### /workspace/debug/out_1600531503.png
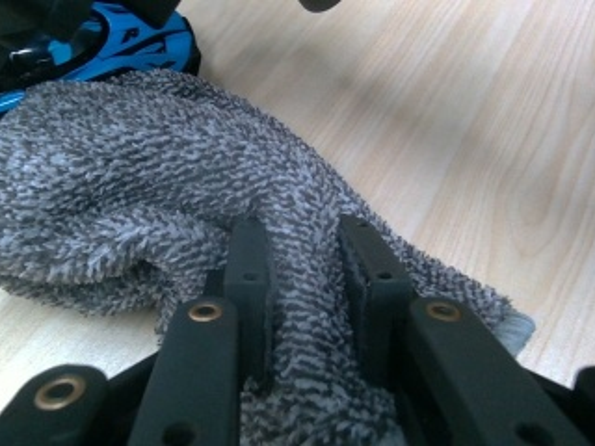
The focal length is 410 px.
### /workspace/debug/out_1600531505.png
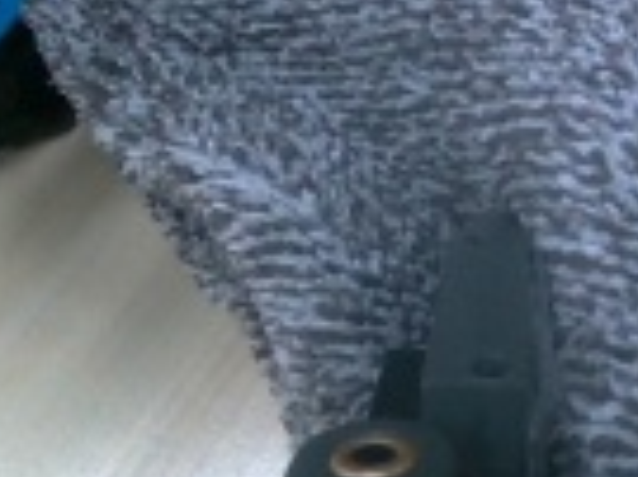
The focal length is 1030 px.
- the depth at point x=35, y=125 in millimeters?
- roughly 165 mm
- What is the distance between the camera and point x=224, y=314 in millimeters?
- roughly 151 mm
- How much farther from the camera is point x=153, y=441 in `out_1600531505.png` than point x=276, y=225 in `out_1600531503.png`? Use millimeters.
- 55 mm
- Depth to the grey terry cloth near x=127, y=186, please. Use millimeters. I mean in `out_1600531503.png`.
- roughly 81 mm
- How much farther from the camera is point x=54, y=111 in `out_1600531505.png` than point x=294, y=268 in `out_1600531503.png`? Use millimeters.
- 80 mm
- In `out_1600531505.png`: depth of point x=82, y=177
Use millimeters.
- roughly 164 mm
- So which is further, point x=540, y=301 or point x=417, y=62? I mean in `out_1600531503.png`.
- point x=417, y=62
